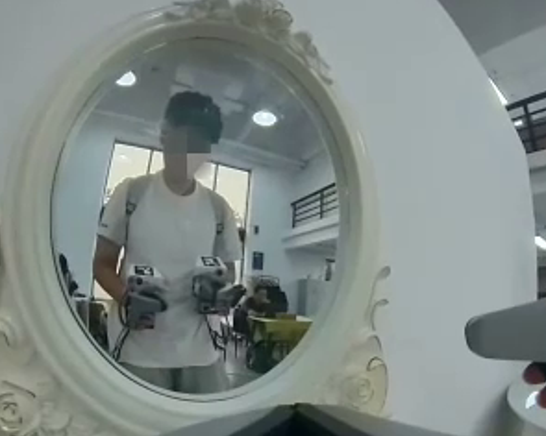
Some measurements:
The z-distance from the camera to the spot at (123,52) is 35.4cm.
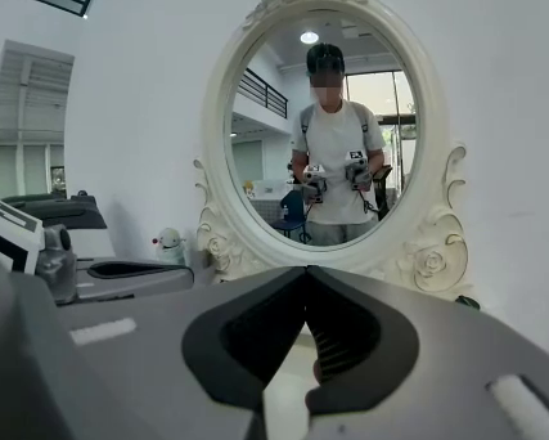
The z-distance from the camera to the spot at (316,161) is 41.0cm.
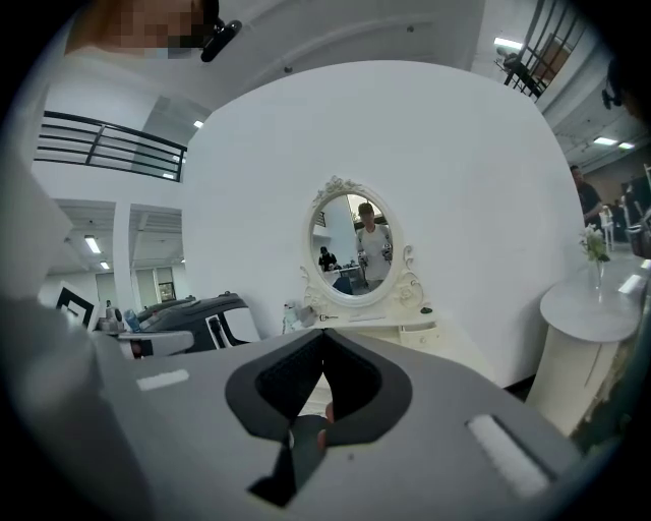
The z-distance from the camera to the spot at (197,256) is 151.1cm.
